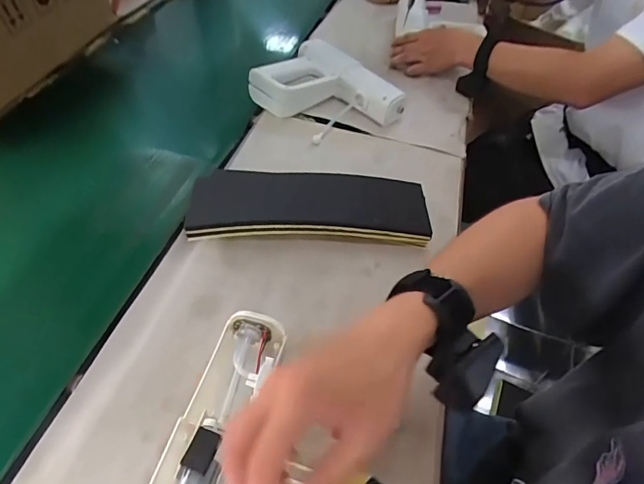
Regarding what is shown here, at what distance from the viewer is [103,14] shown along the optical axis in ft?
2.78

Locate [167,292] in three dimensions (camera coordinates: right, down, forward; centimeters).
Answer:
(-17.0, 5.5, 48.8)

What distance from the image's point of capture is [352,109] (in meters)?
0.75

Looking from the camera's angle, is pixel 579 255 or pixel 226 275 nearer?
pixel 579 255

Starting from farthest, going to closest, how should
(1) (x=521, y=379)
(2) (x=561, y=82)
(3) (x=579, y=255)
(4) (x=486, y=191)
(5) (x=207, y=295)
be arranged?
(1) (x=521, y=379)
(4) (x=486, y=191)
(2) (x=561, y=82)
(5) (x=207, y=295)
(3) (x=579, y=255)

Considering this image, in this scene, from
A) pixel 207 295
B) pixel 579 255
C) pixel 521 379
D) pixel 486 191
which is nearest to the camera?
pixel 579 255

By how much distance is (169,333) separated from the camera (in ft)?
1.49

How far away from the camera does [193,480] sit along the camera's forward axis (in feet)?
1.10

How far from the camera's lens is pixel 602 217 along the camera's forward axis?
335 mm

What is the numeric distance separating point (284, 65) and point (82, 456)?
1.976ft

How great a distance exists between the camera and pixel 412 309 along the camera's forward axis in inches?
12.38

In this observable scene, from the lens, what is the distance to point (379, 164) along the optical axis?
71.7 cm

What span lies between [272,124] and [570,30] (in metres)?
1.18

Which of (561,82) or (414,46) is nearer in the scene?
(561,82)

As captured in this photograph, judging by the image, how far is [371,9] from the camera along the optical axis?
3.455ft

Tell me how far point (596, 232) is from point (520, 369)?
1.04 metres

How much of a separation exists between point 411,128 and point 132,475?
2.307ft

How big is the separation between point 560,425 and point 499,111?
2.838ft

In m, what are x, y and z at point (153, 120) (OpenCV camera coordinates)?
(-0.590, -0.425, 1.554)

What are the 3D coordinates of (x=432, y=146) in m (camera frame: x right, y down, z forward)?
(0.178, -0.153, 0.714)

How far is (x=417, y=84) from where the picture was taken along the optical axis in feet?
2.81

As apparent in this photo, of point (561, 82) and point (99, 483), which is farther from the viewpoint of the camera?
point (561, 82)

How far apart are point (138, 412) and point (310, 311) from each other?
196 millimetres
